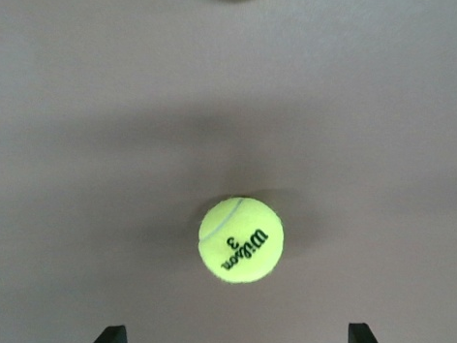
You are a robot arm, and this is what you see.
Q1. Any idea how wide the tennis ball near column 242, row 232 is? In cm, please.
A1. 6.3

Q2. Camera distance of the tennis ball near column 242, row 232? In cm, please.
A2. 27.0

